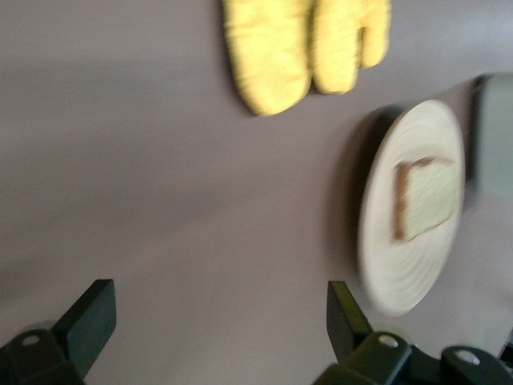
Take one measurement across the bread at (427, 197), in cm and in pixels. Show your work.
Physical size ≈ 11.8 cm
Edge pixels: (427, 157), (427, 231)
Size in the image = 231 - 157 = 74 px
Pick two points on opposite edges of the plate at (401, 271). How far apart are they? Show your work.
Physical size ≈ 30.2 cm
Edge pixels: (392, 314), (431, 101)
Size in the image = sqrt((431 - 392)^2 + (314 - 101)^2) = 217 px
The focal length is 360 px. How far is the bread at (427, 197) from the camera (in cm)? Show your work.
Depth = focal length * physical size / size in the image = 360 * 11.8 / 74 = 57.4 cm
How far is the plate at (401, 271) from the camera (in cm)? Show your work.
Depth = focal length * physical size / size in the image = 360 * 30.2 / 217 = 50.1 cm
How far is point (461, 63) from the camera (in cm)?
66.0
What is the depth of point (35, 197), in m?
0.220
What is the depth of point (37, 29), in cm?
21.1
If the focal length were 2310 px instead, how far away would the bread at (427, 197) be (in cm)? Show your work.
Depth = focal length * physical size / size in the image = 2310 * 11.8 / 74 = 368.4 cm
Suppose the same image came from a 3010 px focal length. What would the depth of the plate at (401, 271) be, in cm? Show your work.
Depth = focal length * physical size / size in the image = 3010 * 30.2 / 217 = 418.9 cm
